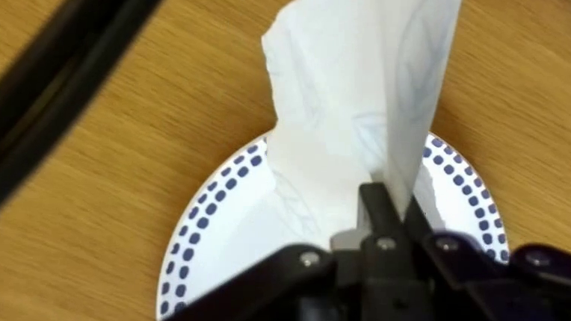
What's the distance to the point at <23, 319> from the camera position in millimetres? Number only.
349
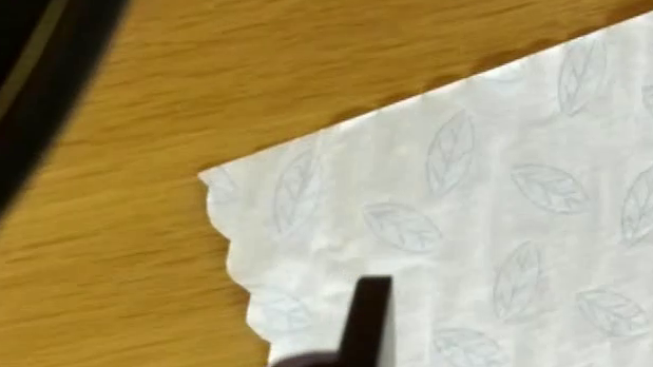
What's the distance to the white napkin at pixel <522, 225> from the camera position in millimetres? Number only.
349
